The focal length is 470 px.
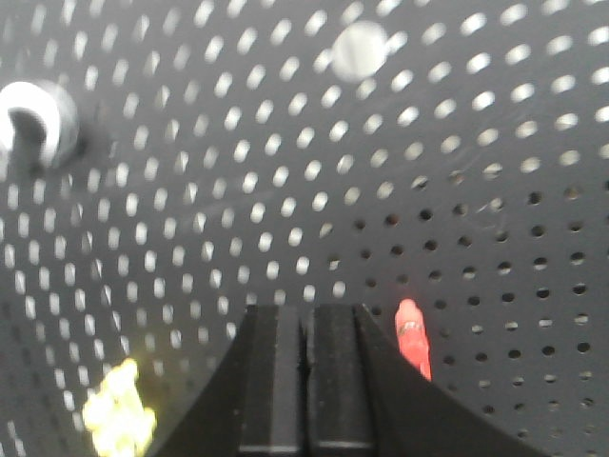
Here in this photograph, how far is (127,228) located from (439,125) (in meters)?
0.17

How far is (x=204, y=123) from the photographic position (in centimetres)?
23.4

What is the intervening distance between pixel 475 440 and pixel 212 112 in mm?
199

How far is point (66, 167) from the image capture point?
0.25 m

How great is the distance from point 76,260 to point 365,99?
0.18 meters

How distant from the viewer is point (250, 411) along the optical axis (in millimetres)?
74

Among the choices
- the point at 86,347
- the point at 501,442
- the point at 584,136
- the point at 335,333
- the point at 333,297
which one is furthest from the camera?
the point at 86,347

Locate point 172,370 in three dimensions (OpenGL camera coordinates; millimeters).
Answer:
(-77, -93, -280)

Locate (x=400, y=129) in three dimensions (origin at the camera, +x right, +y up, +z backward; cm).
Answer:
(4.4, 3.9, -21.6)

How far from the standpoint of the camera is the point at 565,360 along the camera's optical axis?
23.7 cm

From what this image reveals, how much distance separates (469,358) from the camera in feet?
0.81

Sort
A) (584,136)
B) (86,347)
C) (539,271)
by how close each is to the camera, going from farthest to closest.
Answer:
(86,347), (539,271), (584,136)

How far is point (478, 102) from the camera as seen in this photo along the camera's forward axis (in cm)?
20.7

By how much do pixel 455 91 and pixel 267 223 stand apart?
0.11m

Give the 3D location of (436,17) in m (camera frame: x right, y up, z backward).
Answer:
(0.056, 0.084, -0.202)

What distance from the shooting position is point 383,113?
21.6 cm

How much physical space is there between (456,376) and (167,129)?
197 mm

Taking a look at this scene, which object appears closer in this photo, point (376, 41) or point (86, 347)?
point (376, 41)

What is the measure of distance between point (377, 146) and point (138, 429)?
203 millimetres

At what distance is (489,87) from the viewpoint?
20.4cm

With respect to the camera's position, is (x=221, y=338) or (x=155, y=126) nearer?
(x=155, y=126)

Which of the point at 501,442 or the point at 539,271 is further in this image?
the point at 539,271

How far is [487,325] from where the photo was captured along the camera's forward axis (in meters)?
0.24
